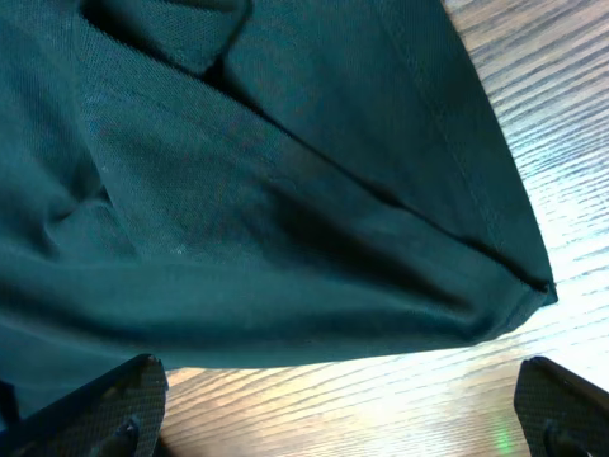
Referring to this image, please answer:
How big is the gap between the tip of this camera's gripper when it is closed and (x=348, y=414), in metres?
0.208

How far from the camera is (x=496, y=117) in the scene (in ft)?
0.486

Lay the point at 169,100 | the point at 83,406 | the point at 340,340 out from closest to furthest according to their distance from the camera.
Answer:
the point at 83,406, the point at 169,100, the point at 340,340

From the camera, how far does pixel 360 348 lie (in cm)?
22.4

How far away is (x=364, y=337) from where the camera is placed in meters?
0.219

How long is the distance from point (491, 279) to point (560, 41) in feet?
0.337

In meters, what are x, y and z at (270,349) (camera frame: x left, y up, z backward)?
(0.019, -0.071, -0.243)

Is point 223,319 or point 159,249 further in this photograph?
point 223,319

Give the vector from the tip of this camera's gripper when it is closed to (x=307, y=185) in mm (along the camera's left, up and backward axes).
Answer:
(6, 53, -86)

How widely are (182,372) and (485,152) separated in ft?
0.811

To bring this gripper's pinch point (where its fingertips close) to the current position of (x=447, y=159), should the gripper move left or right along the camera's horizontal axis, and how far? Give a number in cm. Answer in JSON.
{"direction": "right", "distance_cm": 4.9}

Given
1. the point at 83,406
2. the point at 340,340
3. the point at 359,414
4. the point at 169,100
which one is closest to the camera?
the point at 83,406

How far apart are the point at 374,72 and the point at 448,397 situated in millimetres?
199

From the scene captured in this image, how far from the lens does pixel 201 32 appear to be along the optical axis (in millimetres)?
153

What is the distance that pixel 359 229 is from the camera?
187mm

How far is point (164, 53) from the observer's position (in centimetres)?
16.1

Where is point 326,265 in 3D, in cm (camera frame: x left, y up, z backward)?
(-1.1, -1.8, -19.5)

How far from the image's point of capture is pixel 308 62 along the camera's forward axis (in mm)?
152

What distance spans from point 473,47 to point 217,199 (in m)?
0.120

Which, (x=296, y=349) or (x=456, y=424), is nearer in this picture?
(x=296, y=349)

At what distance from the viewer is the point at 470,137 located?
15.4 cm

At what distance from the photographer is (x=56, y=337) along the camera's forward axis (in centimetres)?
27.2

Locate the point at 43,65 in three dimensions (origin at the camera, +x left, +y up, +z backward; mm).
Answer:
(107, 67, -178)

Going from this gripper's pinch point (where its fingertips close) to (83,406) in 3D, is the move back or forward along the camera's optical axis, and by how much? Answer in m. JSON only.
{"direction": "back", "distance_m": 0.024}

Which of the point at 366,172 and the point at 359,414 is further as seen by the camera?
the point at 359,414

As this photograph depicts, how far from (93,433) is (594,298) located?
8.08 inches

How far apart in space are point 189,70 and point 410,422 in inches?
9.73
